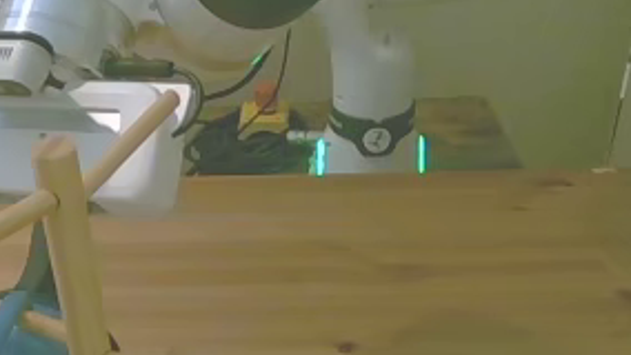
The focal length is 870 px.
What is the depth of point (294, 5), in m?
0.513
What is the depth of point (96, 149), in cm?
48.3
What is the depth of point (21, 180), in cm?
49.6
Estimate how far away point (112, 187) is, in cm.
47.2
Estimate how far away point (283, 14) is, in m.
0.515
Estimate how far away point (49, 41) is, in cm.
49.9
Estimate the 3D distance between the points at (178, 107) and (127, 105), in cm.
2.9
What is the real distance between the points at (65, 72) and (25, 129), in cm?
4.2
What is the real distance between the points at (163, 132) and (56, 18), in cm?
9.7
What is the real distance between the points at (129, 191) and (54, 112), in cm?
7.9
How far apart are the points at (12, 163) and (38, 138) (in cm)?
2.1
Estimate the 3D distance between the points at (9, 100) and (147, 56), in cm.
11.5
